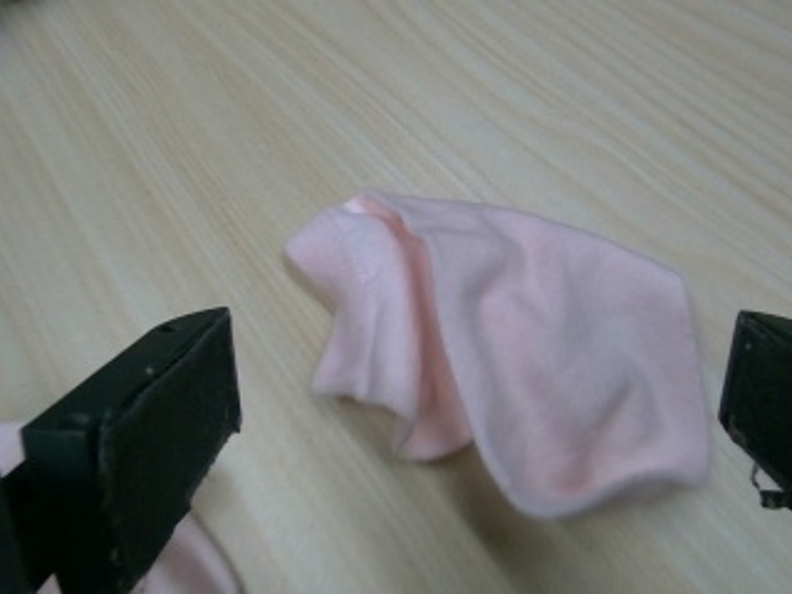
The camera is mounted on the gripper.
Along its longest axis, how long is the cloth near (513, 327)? 13.7 cm
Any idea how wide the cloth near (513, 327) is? 7.3 cm
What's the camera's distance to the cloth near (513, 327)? 14.2 cm
